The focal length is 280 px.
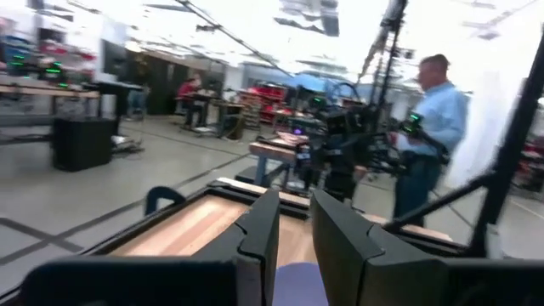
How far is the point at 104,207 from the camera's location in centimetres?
245.7

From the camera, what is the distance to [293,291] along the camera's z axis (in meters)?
0.381

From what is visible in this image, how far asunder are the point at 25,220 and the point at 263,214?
2748mm

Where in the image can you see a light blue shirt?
[429, 110]

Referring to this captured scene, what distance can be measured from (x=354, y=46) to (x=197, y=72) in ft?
10.493

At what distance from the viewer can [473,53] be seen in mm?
4281

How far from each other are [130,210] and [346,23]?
14.989 feet

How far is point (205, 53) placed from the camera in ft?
18.695

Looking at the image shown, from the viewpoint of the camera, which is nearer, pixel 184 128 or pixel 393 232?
pixel 393 232

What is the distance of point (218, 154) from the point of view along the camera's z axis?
5.059 meters

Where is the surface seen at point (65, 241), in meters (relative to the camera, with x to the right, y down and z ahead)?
(-1.441, 0.599, 1.886)

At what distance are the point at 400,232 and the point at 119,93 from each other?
4.100 metres

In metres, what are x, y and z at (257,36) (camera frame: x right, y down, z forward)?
(-0.335, -2.364, 5.485)

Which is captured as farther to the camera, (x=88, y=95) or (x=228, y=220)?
(x=88, y=95)

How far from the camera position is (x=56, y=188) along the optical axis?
2652 mm

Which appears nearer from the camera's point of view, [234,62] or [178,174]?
[178,174]

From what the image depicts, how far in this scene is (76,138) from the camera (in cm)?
303.0

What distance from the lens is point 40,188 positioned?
8.490 feet
